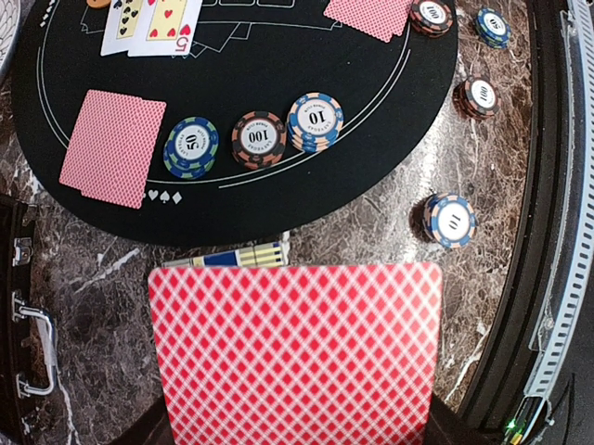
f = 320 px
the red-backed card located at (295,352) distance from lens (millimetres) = 62
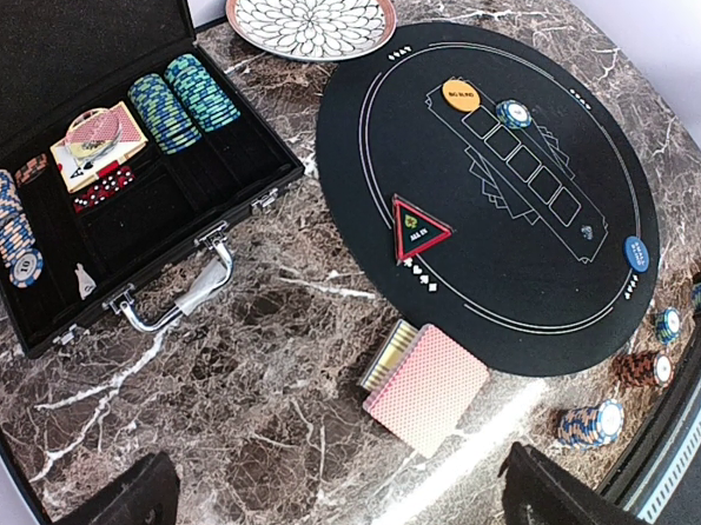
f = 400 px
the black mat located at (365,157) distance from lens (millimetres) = 400
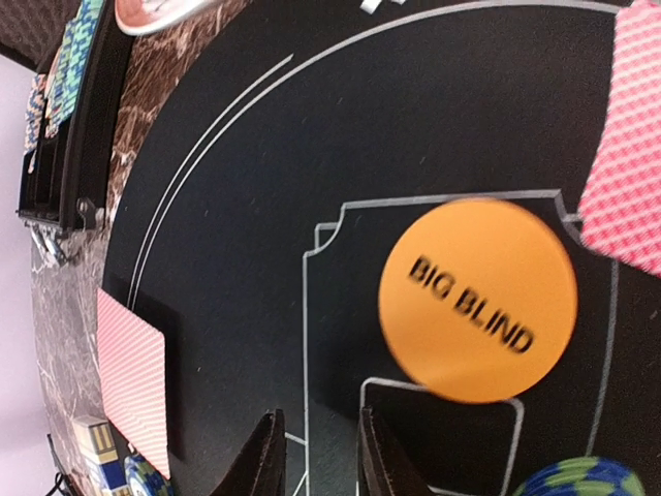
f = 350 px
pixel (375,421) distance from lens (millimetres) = 83
